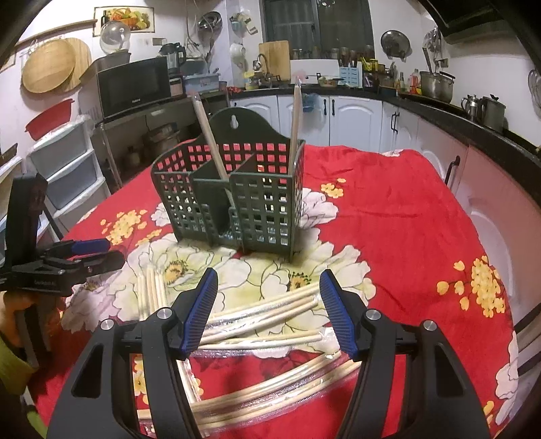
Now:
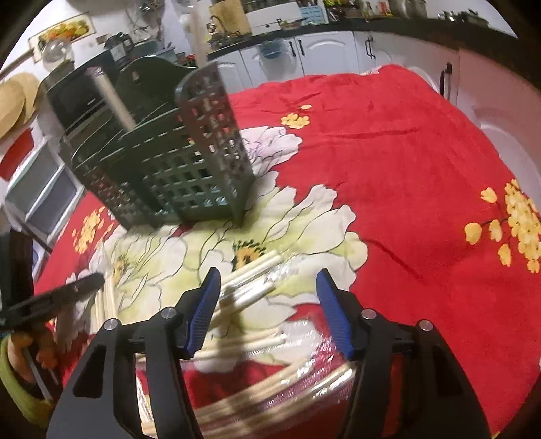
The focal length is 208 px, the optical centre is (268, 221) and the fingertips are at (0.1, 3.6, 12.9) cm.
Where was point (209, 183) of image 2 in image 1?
[282, 228]
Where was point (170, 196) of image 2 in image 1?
[244, 228]
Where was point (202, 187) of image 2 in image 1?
[275, 229]
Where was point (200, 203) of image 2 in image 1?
[265, 239]
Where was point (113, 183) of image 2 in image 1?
[193, 200]
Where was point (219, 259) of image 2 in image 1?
[277, 282]
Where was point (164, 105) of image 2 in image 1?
[253, 156]
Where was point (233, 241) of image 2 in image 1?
[288, 271]
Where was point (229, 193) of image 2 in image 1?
[292, 238]
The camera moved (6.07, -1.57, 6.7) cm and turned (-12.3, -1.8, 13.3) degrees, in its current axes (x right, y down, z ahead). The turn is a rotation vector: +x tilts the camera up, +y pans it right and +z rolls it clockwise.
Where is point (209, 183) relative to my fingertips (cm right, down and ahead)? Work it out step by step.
In image 1: (282, 228)
Lens distortion: small
Corrected for the turn = (282, 228) rotated by (12.3, 1.8, -13.3) degrees = (285, 179)
Shift in x = 285 - 209 = 76 px
Pixels from centre = 285 - 268 = 17 px
Depth = (focal length * move right - pixels from centre * move ahead) / shift = (208 * 6.07 - 17 * 6.7) / 76 = (1262.56 - 113.9) / 76 = 1148.66 / 76 = 15.1 cm
Right of the camera ≈ -4.4 cm
Down from the camera ≈ -2.9 cm
From the fingertips = (right, down, depth) - fingertips = (-4.4, -2.9, 15.1) - (0.1, 3.6, 12.9) = (-4.5, -6.5, 2.2) cm
Between the fingers? no
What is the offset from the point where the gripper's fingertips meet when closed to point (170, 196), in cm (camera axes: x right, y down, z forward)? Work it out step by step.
In image 1: (244, 228)
Lens distortion: too large to triangulate
Estimated depth ≈ 16.4 cm
Right of the camera ≈ -8.4 cm
Down from the camera ≈ -2.2 cm
From the fingertips = (right, down, depth) - fingertips = (-8.4, -2.2, 16.4) - (0.1, 3.6, 12.9) = (-8.5, -5.8, 3.5) cm
Between the fingers? no
